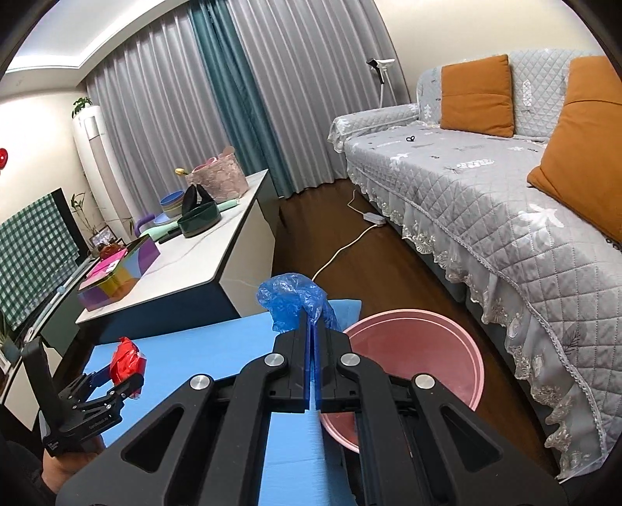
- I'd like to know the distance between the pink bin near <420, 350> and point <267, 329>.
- ~28.4 cm
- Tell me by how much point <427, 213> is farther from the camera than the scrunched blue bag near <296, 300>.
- ~48.4 cm
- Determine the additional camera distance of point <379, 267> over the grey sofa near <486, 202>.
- ~58.5 cm
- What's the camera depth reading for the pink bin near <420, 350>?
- ~38.9 cm
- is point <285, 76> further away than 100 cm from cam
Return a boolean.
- True
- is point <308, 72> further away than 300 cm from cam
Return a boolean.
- False
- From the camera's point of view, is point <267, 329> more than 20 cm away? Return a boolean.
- True
